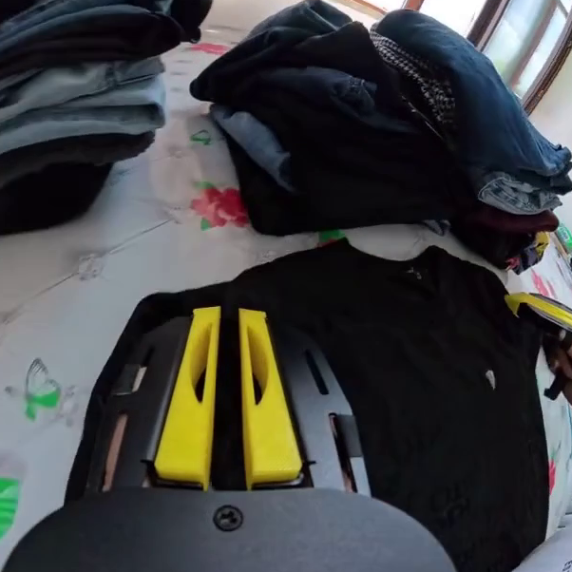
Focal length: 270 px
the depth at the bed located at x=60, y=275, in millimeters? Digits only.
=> 203
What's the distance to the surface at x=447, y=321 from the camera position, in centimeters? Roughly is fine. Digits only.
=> 34
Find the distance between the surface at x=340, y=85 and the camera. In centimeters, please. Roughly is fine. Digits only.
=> 21
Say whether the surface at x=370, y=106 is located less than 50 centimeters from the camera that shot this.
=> yes
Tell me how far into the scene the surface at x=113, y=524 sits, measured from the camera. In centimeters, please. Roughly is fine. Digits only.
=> 3
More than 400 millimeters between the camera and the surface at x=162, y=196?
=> no
